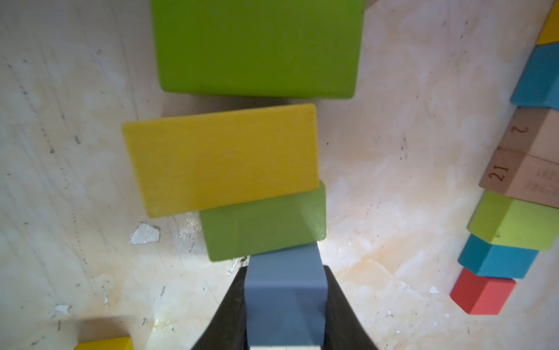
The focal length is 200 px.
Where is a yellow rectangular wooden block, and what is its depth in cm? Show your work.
Pixel: (208, 161)
Opposite edges: (134, 170), (317, 147)
Apparent span = √((317 − 134)² + (170 − 147)²) = 184 px
True span ≈ 5.9 cm
Depth = focal length × true span / apparent span = 200 × 5.9 / 184 = 6.4 cm
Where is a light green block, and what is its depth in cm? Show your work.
Pixel: (272, 224)
Opposite edges: (205, 239), (325, 209)
Apparent span = √((325 − 205)² + (239 − 209)²) = 124 px
True span ≈ 4.9 cm
Depth = focal length × true span / apparent span = 200 × 4.9 / 124 = 7.9 cm
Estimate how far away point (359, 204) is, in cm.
11.5
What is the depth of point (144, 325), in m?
0.108
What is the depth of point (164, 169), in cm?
6.1
